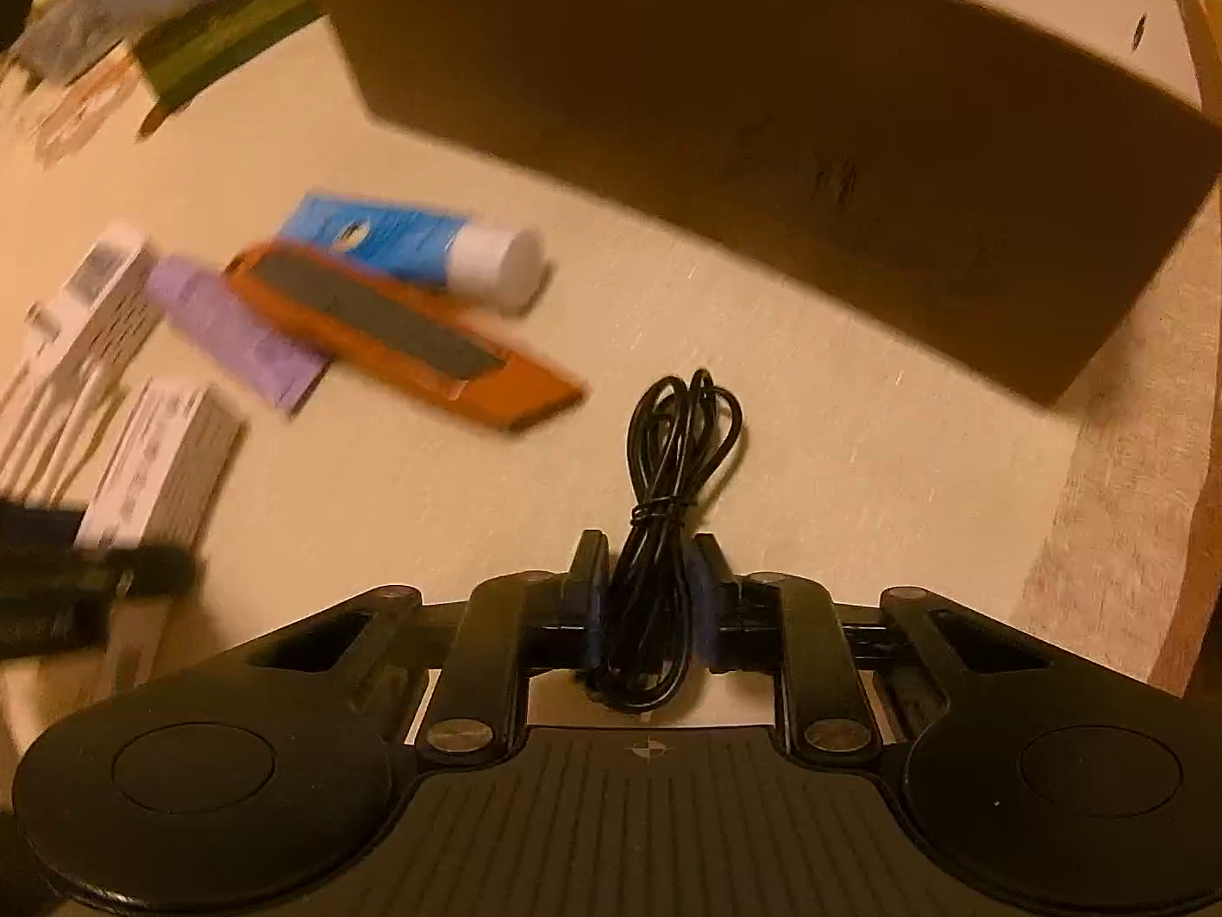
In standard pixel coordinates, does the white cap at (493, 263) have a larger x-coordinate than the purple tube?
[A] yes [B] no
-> A
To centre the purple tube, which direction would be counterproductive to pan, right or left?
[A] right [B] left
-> A
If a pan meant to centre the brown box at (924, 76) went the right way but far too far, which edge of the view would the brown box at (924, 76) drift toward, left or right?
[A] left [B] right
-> A
